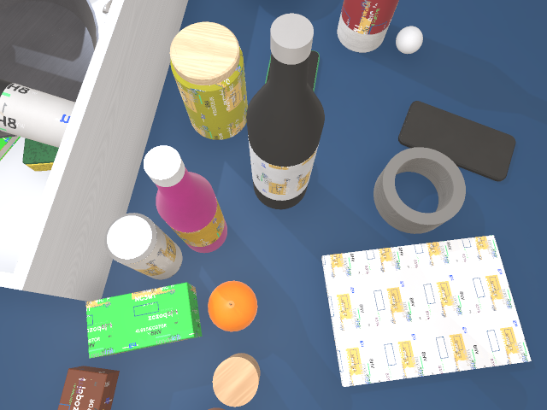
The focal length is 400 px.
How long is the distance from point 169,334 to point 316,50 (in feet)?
1.539

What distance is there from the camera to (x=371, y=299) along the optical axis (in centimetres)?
50.7

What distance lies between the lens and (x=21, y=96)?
0.435m

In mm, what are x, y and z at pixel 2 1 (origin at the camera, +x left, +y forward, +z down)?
(377, 555, -283)

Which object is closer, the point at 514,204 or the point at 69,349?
the point at 69,349

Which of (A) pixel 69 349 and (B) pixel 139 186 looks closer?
(A) pixel 69 349

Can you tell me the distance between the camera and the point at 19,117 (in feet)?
1.422

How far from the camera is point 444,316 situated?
502mm

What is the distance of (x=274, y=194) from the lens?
0.495m

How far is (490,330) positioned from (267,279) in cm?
28.5

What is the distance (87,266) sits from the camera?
1.520 ft

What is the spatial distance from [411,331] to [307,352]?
132 millimetres

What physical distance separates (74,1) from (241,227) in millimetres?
376

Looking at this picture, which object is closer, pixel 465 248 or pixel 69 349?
pixel 69 349

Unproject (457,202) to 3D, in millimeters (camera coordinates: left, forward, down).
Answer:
(-234, 509, -4)

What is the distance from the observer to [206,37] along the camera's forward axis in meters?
0.461

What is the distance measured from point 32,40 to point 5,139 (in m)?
0.142

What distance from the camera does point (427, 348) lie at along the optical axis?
1.609 ft

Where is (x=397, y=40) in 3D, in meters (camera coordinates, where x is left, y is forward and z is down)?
(-0.190, 0.615, -0.253)

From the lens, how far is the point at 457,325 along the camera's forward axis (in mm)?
499

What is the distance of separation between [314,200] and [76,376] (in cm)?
35.9
